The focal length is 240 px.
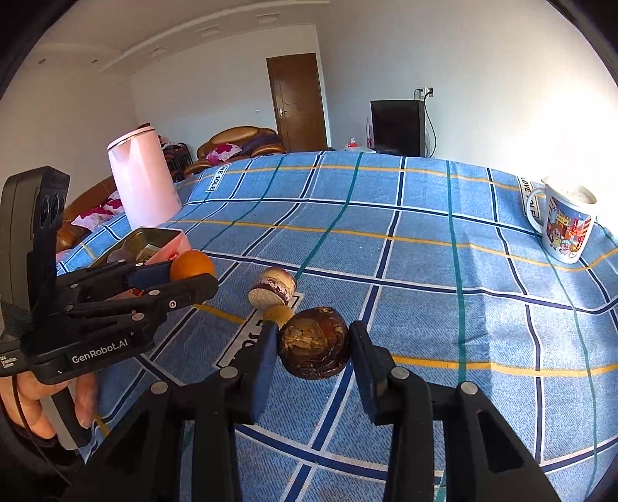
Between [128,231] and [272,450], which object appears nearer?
[272,450]

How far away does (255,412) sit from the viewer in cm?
6.5

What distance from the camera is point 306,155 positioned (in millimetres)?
420

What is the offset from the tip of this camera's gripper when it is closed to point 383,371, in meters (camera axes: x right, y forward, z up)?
(0.025, -0.051, -0.002)

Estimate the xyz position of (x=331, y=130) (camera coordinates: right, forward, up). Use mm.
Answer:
(347, 3812, 2462)

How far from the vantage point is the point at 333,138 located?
12.541 ft

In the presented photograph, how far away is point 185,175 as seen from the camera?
9.802 feet

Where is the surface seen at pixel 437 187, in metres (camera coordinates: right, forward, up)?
(0.193, 0.315, 0.121)

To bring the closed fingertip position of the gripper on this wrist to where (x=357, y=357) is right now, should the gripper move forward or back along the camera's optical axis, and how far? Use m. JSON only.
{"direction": "back", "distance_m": 0.034}

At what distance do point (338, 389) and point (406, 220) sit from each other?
23.8 centimetres

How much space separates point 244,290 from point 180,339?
0.079m

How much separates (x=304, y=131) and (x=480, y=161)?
3639 millimetres

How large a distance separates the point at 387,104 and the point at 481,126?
84.4cm

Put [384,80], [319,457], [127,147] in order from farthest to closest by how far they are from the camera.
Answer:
[384,80] → [127,147] → [319,457]

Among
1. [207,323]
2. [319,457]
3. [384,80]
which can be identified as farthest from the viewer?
[384,80]

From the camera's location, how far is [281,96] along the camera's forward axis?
134.33 inches

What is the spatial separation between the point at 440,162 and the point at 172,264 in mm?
402

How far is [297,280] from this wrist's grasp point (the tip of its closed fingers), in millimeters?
103

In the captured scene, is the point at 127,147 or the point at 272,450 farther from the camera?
the point at 127,147

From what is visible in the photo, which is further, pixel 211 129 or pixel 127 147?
pixel 211 129

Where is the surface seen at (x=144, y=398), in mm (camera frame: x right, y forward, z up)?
(-55, 55, -44)

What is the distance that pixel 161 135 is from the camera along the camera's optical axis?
321.2cm

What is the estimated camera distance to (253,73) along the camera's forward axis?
3.022 meters

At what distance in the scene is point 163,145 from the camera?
10.074 feet

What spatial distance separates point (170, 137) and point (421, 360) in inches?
187.82

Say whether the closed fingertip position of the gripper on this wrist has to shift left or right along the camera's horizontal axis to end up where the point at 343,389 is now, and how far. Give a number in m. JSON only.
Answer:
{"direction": "right", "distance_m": 0.019}

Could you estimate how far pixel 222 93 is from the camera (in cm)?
310.1
